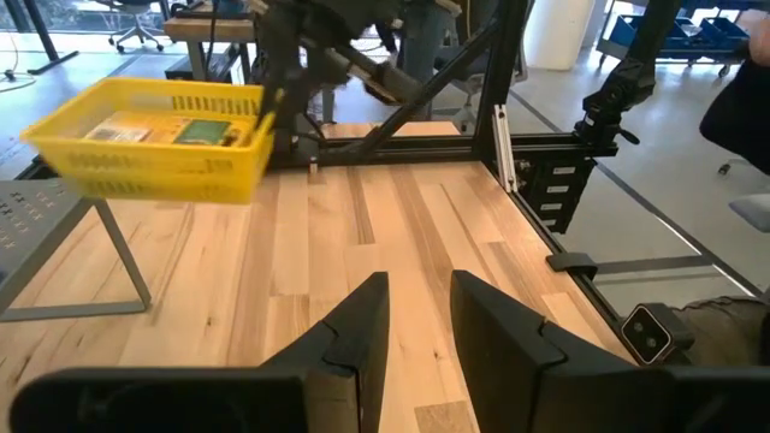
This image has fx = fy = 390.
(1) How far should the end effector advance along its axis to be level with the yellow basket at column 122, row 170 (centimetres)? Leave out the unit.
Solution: 16.0
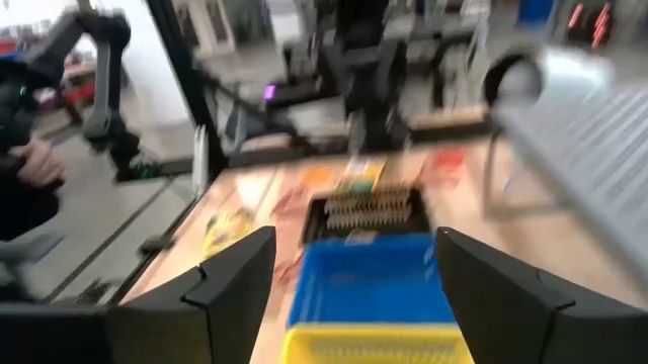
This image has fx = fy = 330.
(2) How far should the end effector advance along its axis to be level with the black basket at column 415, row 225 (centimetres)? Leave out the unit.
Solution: 30.5
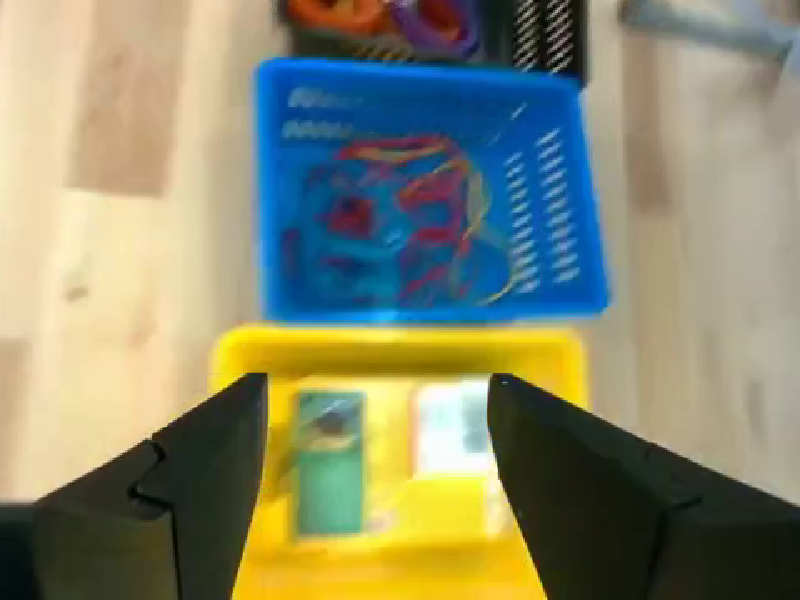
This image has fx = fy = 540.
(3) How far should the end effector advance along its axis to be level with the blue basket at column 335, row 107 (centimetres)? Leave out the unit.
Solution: 17.4
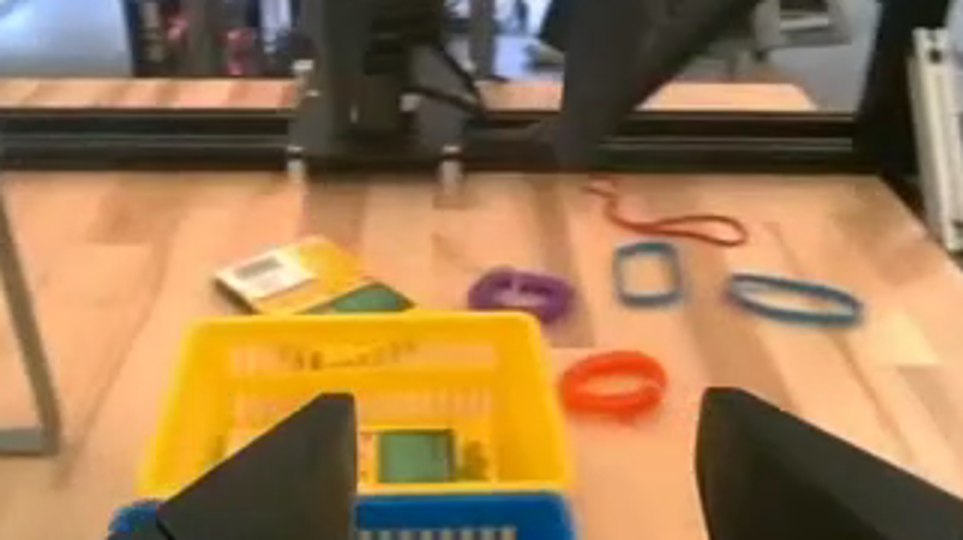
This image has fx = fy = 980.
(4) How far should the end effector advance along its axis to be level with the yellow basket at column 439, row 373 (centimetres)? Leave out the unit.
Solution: 29.8
